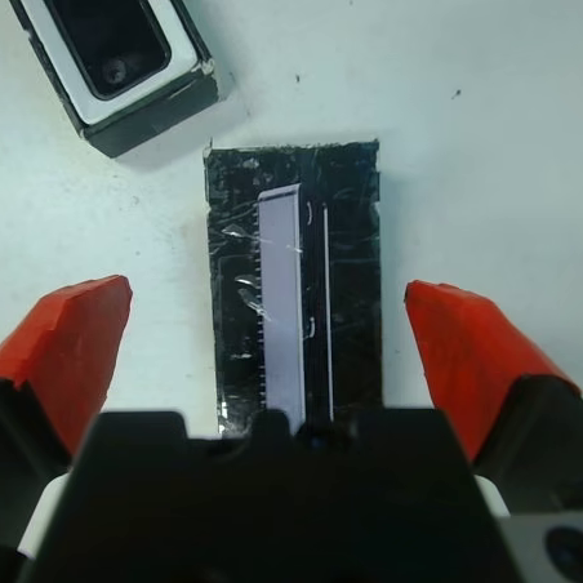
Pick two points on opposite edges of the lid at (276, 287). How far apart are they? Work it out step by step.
Actual span ≈ 5.5 cm
Endpoints: (211, 291), (381, 283)
Apparent span = sqrt((381 - 211)^2 + (291 - 283)^2) = 170 px
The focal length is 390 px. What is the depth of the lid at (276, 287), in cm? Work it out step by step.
Distance = focal length * actual span / apparent span = 390 * 5.5 / 170 = 12.6 cm
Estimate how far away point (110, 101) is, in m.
0.128
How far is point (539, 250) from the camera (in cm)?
14.4
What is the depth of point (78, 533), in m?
0.045
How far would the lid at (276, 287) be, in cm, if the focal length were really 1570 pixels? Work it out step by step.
Distance = focal length * actual span / apparent span = 1570 * 5.5 / 170 = 50.8 cm
